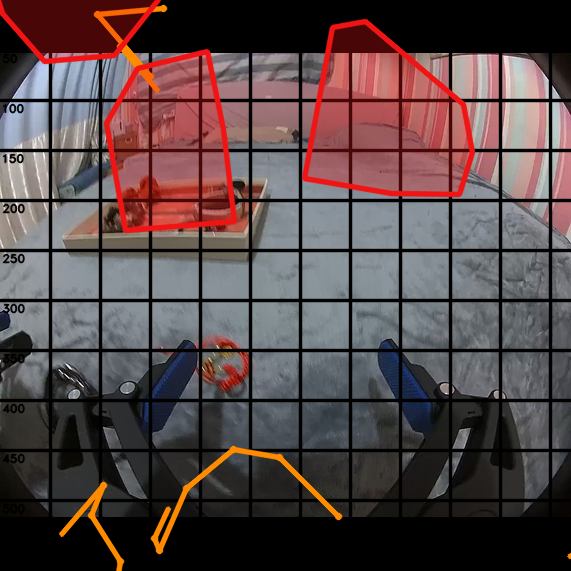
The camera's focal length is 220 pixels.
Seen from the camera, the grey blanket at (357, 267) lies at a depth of 24.3 centimetres.
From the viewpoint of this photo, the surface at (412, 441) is 10.5 centimetres away.
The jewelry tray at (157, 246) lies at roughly 22.5 centimetres from the camera.
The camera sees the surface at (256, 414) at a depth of 12.3 centimetres.
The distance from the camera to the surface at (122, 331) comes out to 15.1 centimetres.
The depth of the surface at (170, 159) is 80.3 centimetres.
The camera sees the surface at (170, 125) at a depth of 147.6 centimetres.
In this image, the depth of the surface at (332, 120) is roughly 140.8 centimetres.
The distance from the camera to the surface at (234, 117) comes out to 140.8 centimetres.
